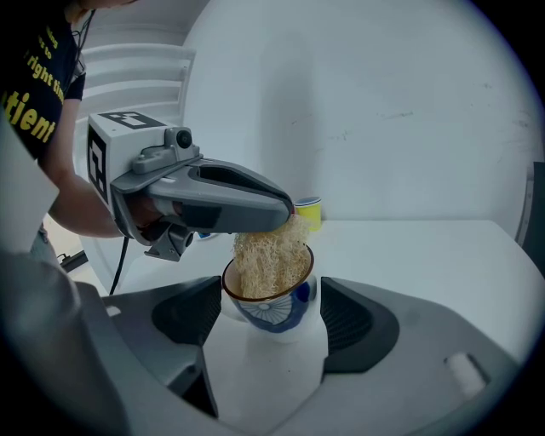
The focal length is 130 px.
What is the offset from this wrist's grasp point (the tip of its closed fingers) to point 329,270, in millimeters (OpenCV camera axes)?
(103, 39, 92)

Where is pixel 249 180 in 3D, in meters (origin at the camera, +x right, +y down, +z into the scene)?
(-0.023, -0.037, 0.128)

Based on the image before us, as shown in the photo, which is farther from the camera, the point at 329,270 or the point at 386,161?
the point at 386,161

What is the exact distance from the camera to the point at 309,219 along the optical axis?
12.91 inches

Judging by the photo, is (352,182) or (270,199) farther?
(352,182)

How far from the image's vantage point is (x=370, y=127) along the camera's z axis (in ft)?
0.725

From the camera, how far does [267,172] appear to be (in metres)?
0.472

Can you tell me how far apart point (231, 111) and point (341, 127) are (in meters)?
0.474

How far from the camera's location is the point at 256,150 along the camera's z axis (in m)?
0.464

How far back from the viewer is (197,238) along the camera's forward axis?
0.512m

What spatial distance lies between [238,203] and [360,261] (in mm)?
217

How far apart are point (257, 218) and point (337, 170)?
31.0 centimetres

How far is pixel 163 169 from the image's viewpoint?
0.320 feet

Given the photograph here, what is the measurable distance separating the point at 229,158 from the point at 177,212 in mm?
586

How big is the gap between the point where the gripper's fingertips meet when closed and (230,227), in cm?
5.2

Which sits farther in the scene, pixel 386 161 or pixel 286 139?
pixel 286 139

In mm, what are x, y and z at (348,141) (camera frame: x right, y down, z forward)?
(191, -187, 268)

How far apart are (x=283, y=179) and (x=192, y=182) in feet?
1.227

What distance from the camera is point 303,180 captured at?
15.50 inches

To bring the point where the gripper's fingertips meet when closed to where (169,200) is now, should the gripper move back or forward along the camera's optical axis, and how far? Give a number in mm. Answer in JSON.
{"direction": "back", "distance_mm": 21}

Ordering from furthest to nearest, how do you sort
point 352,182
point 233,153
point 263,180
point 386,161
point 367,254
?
point 233,153 > point 352,182 > point 386,161 > point 367,254 > point 263,180

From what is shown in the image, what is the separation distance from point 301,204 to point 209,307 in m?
0.301

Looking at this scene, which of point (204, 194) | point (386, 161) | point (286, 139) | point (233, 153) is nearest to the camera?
point (204, 194)

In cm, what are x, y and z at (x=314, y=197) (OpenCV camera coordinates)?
(12.2, -5.5, 35.8)

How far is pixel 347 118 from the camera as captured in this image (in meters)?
0.244

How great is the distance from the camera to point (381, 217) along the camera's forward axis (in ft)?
0.916

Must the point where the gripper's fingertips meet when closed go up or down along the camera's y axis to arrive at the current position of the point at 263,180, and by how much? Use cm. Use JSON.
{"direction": "up", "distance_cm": 9.1}
